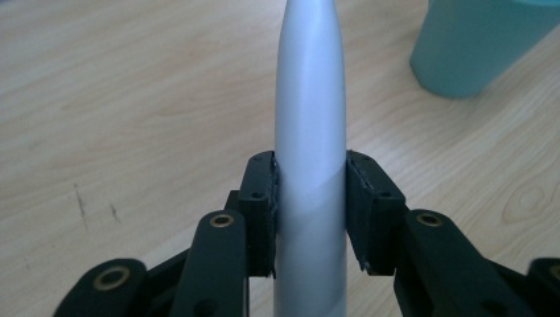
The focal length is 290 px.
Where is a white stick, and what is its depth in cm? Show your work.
Position in the image: (309, 284)
Endpoints: (276, 158), (344, 158)
Apparent size = 344 - 276 = 68 px
Physical size: about 2.2 cm
Distance from the camera = focal length * physical size / apparent size = 290 * 2.2 / 68 = 9.4 cm
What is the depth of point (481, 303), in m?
0.05
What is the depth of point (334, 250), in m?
0.09
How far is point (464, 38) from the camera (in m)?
0.21
